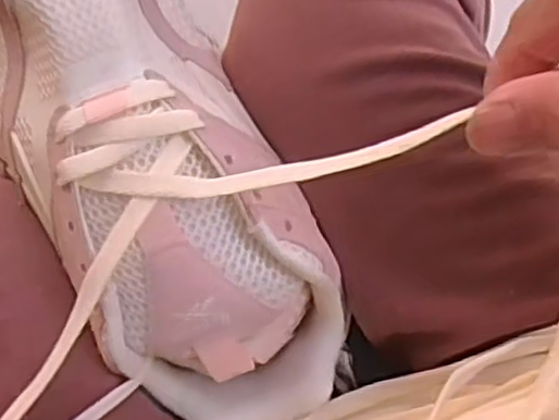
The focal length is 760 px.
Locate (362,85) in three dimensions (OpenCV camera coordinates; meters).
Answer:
(0.031, -0.047, 0.288)

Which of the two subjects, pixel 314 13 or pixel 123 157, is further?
pixel 314 13

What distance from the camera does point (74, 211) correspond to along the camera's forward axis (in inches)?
10.60

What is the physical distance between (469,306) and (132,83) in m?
0.15

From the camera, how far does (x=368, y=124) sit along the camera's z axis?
0.954ft

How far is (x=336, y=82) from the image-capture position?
0.29 m

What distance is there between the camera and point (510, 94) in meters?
0.20

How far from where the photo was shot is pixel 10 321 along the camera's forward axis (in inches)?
11.27

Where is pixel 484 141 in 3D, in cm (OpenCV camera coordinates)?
(5.5, -1.9, 21.0)

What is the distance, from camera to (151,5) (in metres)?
0.29

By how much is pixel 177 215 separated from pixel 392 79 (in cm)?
9.4

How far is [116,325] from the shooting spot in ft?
0.90

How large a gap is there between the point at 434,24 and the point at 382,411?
0.15 metres

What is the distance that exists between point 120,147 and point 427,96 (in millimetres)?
114

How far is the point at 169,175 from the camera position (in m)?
0.27

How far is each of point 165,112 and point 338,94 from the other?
67 millimetres

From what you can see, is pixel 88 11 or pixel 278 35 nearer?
pixel 88 11

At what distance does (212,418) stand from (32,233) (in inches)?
4.13

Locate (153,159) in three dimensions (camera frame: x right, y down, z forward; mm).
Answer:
(-45, -18, 268)

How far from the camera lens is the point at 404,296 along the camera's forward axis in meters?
0.30

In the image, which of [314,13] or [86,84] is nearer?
[86,84]
